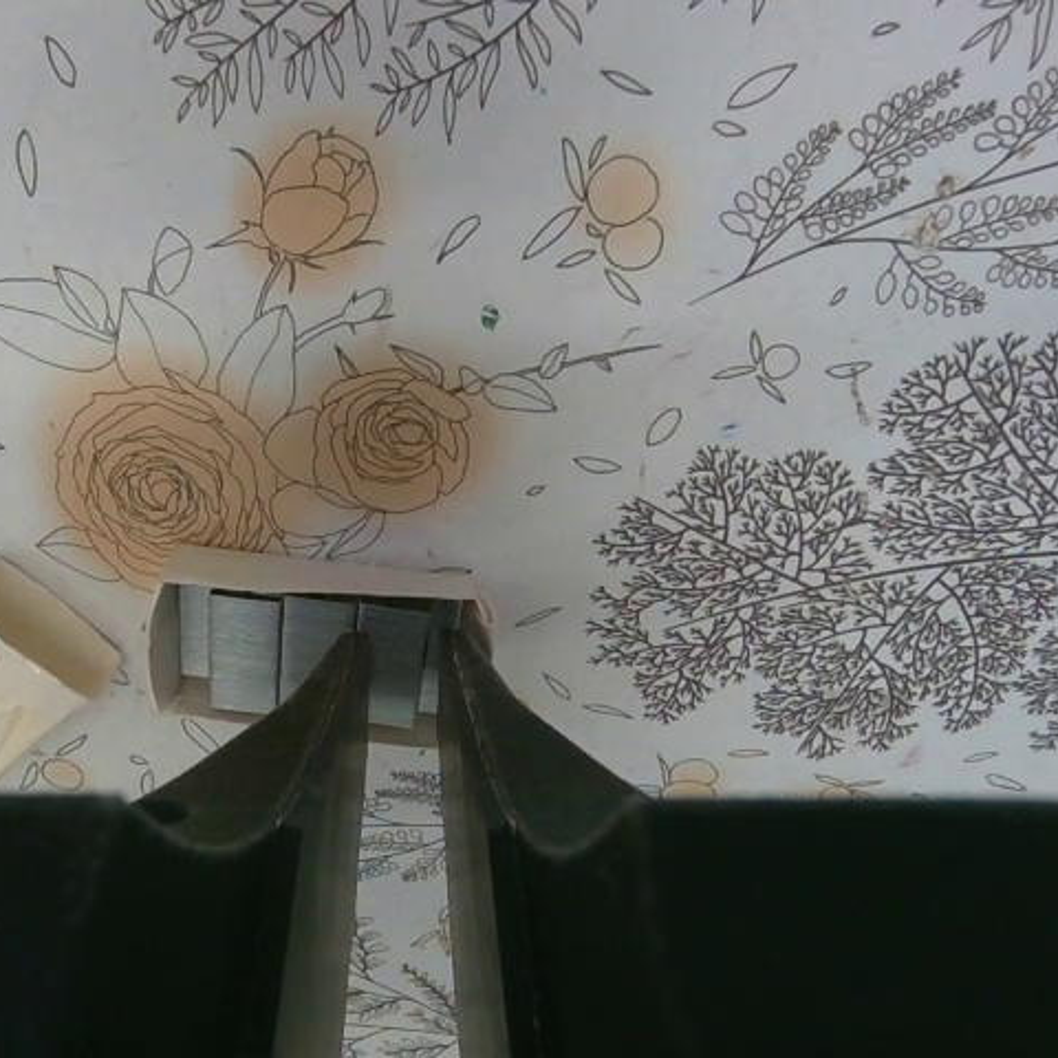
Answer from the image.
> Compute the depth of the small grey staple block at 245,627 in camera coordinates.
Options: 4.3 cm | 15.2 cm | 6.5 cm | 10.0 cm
15.2 cm
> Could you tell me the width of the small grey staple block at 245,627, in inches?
0.5 in
